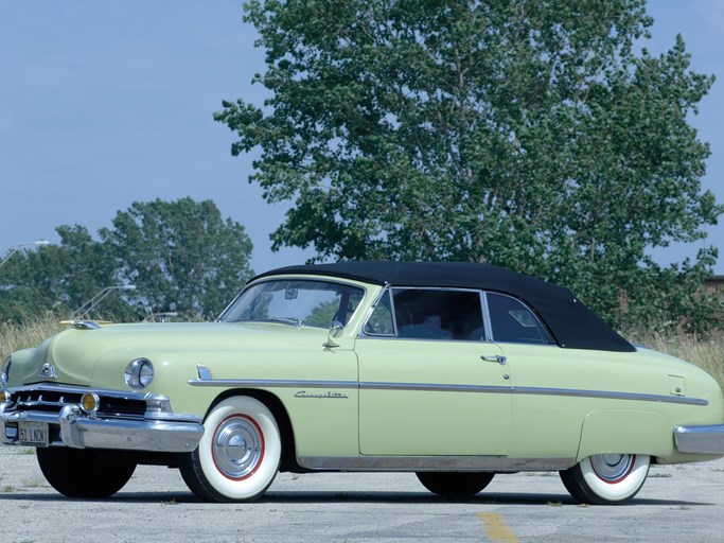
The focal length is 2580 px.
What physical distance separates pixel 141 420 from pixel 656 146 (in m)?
63.8

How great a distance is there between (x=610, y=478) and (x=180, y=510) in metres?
4.71

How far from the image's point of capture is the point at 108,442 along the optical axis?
16.4 meters

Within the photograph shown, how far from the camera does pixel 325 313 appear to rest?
18711 millimetres

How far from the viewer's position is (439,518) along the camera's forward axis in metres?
16.1

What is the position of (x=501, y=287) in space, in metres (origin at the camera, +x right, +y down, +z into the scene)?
(1.05, 0.12, 19.39)

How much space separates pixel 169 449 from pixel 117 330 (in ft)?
5.26

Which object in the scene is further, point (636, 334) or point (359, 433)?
point (636, 334)

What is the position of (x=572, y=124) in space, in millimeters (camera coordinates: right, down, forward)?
(6413, -4463, 78294)

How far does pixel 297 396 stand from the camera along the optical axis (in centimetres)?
1737

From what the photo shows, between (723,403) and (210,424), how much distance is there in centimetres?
547

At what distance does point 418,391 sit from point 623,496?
2364 mm

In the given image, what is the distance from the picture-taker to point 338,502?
61.4 feet

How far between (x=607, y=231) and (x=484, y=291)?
59737 millimetres

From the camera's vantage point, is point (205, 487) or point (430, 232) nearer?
point (205, 487)

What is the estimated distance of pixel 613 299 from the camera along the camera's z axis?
7824 cm

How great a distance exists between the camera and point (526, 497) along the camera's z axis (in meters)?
20.5

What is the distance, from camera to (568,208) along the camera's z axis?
78.1 metres

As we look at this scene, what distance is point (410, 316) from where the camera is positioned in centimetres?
1870

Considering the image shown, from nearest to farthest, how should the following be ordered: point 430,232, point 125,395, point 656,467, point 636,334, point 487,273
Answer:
1. point 125,395
2. point 487,273
3. point 656,467
4. point 636,334
5. point 430,232

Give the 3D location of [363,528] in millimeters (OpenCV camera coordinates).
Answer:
(6, 1466, 14690)

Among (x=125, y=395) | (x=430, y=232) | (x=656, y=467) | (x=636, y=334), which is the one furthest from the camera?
(x=430, y=232)

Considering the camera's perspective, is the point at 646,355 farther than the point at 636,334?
No
